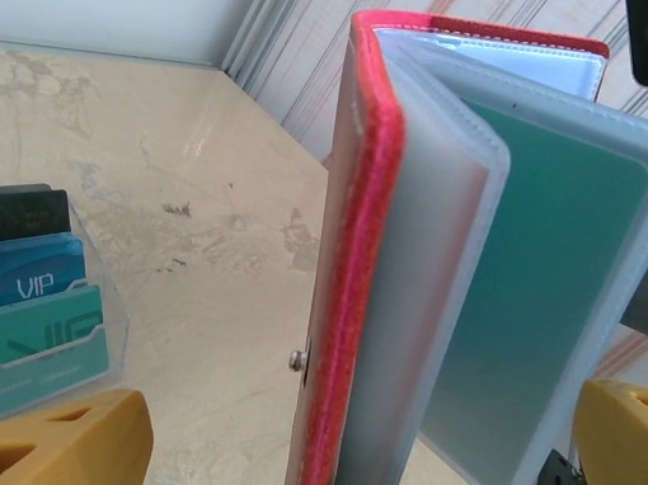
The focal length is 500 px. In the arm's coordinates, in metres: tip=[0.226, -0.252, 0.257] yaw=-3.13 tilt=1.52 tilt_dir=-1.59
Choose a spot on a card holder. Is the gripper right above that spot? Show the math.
Card holder: at (358, 240)
Spot straight below the gripper: below the picture
Gap right in the picture ≈ -0.024 m
Gap up in the picture ≈ -0.017 m (as if seen from straight overhead; perspective puts the point's pixel above the landing spot)
Picture right, in the arm's axes = (cos(yaw), sin(yaw)) = (cos(-3.13), sin(-3.13)) = (-1.000, -0.012)
Picture up, in the arm's axes = (-sin(yaw), cos(yaw)) = (0.012, -1.000)
Move = gap right × picture right + gap up × picture up = -0.024 × (-1.000, -0.012) + (-0.017) × (0.012, -1.000) = (0.024, 0.017) m
Target = tip + move = (0.226, -0.252) + (0.024, 0.017) = (0.250, -0.235) m
Length of the move = √(0.024² + 0.017²) = 0.029 m
Lined up (within 0.02 m)? 0.029 ≥ 0.02, so no
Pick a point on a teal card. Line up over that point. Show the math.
Teal card: at (549, 291)
Spot straight below the gripper: below the picture
Gap right in the picture ≈ 0.017 m
Gap up in the picture ≈ 0.006 m
Picture right, in the arm's axes = (cos(yaw), sin(yaw)) = (cos(-3.13), sin(-3.13)) = (-1.000, -0.012)
Picture up, in the arm's axes = (-sin(yaw), cos(yaw)) = (0.012, -1.000)
Move = gap right × picture right + gap up × picture up = 0.017 × (-1.000, -0.012) + 0.006 × (0.012, -1.000) = (-0.017, -0.006) m
Target = tip + move = (0.226, -0.252) + (-0.017, -0.006) = (0.209, -0.258) m
Length of the move = √((-0.017)² + (-0.006)²) = 0.018 m
Lined up to begin with (within 0.02 m)? 0.018 < 0.02, so yes
